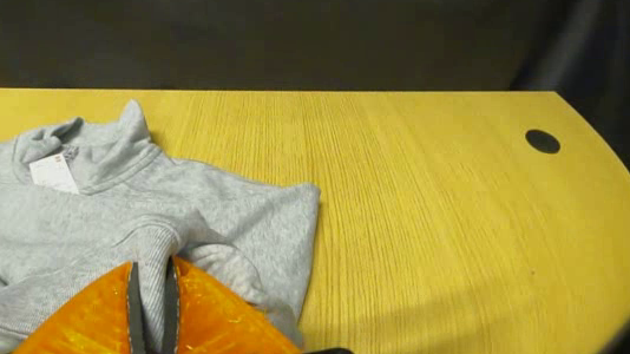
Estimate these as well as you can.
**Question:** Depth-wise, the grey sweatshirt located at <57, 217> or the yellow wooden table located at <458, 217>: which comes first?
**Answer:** grey sweatshirt

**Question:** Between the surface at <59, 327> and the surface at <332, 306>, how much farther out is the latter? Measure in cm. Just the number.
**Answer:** 18.1

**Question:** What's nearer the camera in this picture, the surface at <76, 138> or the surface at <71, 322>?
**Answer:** surface at <71, 322>

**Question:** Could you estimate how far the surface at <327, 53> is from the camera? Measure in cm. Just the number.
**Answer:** 49.5

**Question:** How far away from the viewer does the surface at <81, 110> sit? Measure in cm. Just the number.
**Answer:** 44.9

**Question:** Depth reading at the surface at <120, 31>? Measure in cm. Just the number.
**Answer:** 43.1

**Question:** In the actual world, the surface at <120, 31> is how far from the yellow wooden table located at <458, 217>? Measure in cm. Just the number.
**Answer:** 49.3

